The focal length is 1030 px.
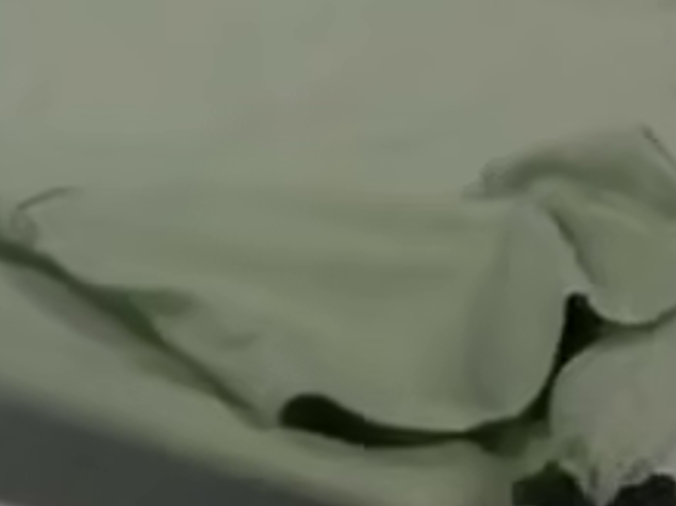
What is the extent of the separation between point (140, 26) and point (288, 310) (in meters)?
0.155

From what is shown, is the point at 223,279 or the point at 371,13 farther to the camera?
the point at 371,13

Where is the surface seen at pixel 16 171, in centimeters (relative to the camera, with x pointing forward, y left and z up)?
(31.0, 8.6, 2.2)

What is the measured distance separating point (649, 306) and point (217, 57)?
0.175 m

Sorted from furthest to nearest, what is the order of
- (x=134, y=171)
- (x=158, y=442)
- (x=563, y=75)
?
1. (x=563, y=75)
2. (x=134, y=171)
3. (x=158, y=442)

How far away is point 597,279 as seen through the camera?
26.4 centimetres

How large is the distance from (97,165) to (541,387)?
144 millimetres

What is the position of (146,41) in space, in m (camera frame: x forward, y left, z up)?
(0.366, 0.061, 0.071)

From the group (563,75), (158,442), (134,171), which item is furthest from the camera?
(563,75)

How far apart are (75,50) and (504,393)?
19.3 centimetres

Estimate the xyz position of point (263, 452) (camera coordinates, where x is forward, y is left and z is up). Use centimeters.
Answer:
(25.5, 1.6, -4.8)

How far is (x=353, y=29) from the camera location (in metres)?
0.376

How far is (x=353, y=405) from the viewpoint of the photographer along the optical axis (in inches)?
9.95

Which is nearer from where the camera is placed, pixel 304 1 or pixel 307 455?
pixel 307 455

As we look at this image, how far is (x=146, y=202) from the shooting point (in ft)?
0.959

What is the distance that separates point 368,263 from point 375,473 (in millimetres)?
55

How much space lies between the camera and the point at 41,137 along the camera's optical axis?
0.324m

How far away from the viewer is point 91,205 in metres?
0.287

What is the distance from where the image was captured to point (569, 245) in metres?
0.263

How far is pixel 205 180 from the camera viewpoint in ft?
1.005

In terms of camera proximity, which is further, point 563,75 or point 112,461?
point 563,75

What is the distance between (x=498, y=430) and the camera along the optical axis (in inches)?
9.85

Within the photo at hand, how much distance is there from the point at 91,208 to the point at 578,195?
128 mm
